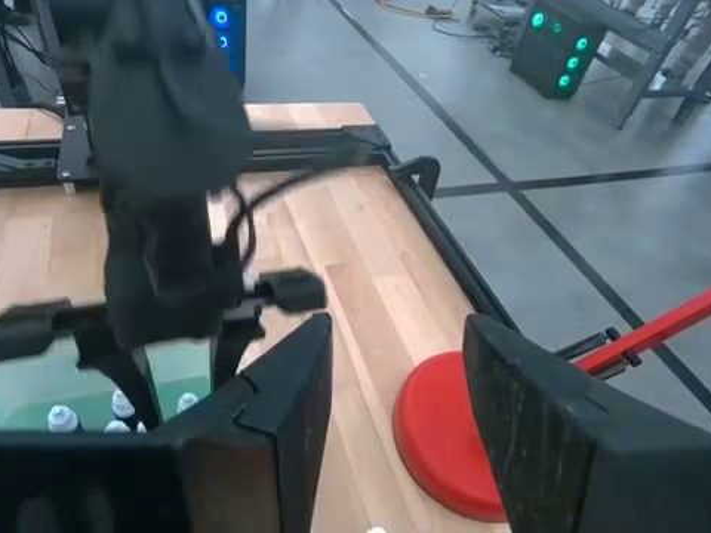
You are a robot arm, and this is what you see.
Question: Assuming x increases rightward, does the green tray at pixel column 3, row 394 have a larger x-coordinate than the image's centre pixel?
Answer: no

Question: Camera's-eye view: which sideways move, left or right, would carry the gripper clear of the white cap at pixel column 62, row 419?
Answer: right

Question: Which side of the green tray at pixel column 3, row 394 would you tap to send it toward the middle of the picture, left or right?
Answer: left

